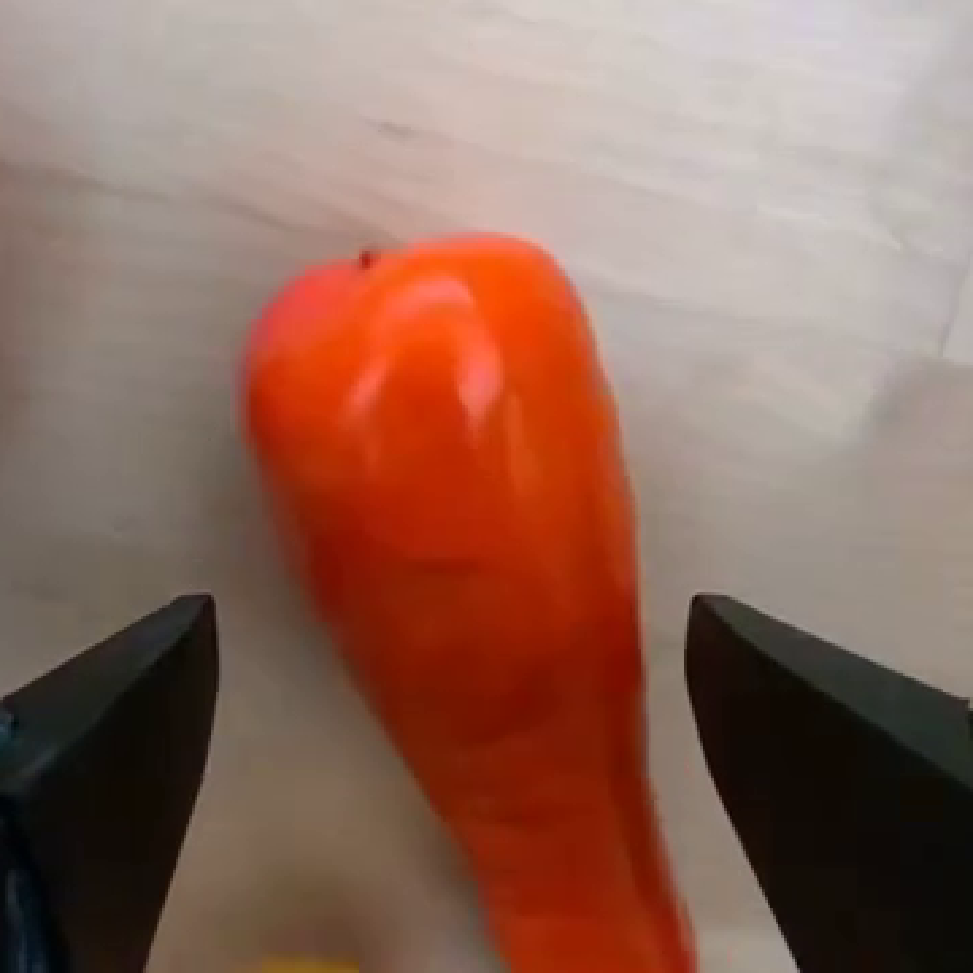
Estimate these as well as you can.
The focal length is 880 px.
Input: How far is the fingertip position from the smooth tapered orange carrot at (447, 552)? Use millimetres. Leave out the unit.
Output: 13
